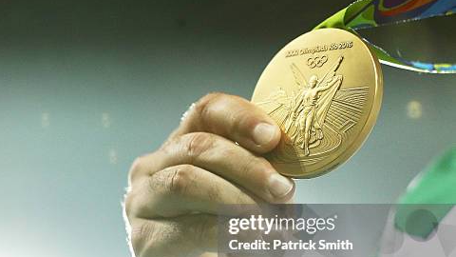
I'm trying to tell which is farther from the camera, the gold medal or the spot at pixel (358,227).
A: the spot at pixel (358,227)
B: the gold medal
A
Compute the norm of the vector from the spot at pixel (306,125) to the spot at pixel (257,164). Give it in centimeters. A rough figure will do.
4 cm.
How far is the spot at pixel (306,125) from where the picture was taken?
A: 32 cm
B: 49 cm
B
